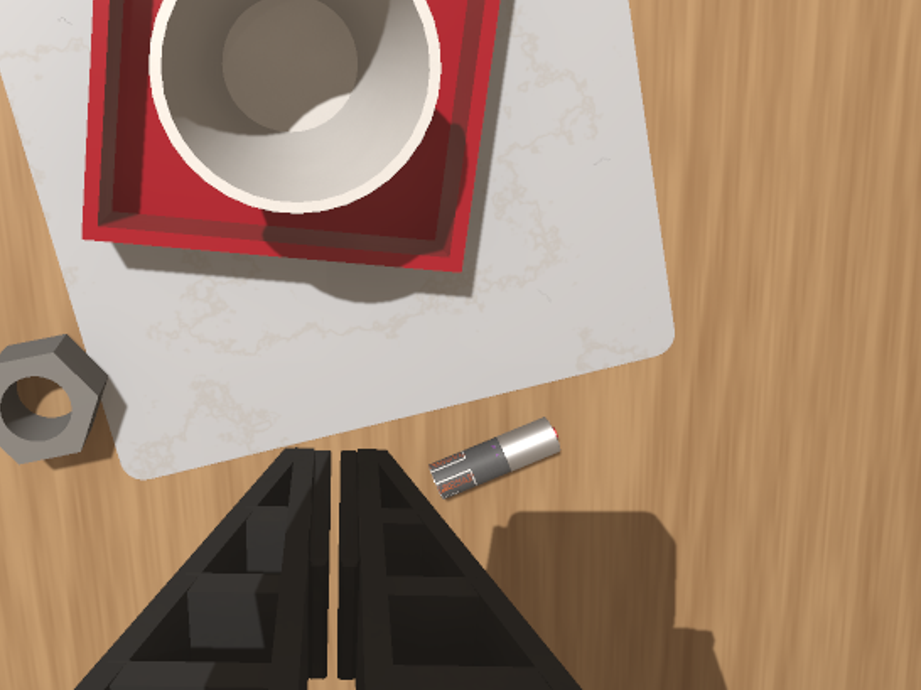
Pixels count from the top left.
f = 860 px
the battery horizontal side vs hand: right
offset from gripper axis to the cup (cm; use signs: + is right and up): -1.7, 0.6
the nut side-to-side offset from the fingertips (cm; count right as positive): -11.7
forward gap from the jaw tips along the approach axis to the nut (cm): 18.9
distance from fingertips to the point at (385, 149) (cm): 15.6
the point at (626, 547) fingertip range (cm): 30.7
